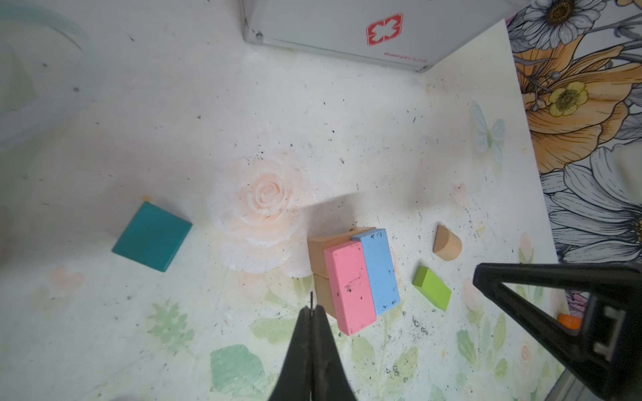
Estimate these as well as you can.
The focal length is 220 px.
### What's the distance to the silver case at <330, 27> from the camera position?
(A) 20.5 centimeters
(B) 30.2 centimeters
A

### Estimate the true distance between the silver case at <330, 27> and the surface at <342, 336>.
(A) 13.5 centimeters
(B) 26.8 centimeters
B

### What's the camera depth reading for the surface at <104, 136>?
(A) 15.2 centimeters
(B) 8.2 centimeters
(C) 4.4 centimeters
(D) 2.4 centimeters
A

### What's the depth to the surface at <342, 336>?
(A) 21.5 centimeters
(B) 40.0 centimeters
A

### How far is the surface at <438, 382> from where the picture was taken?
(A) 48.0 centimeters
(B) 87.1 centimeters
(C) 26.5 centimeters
C

